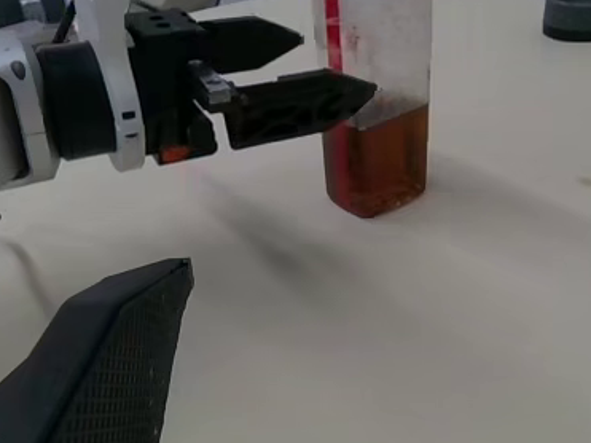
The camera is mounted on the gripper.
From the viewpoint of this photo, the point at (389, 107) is 33.0 centimetres away.
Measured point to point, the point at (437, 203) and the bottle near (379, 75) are 8.8 centimetres apart.
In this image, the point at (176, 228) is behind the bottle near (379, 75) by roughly 4.9 centimetres.
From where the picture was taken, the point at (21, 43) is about 26.7 centimetres away.
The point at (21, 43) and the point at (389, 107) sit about 17.6 centimetres from each other.
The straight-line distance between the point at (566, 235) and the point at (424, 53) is 12.4 centimetres.
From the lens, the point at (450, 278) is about 30.8 centimetres away.
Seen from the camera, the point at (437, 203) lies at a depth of 36.6 centimetres.
